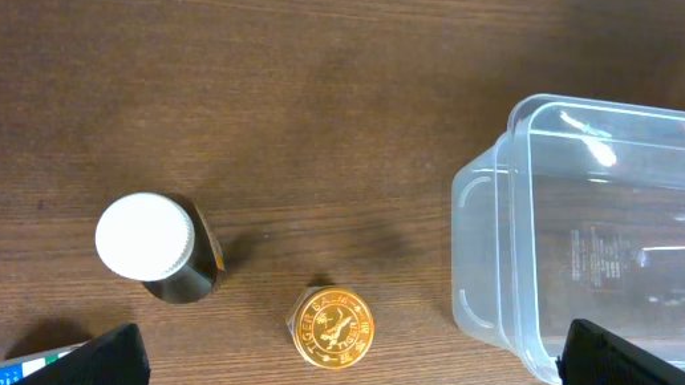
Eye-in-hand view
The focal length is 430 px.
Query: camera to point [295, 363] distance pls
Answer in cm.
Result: Roughly 25.3cm from the viewpoint.
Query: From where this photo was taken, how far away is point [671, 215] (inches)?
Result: Close to 12.6in.
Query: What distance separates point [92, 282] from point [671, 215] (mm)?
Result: Somewhere around 401mm.
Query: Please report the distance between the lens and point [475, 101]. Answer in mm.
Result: Looks like 312mm.
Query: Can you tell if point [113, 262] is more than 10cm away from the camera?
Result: Yes.
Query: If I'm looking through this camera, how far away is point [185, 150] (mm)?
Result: Depth: 269mm.
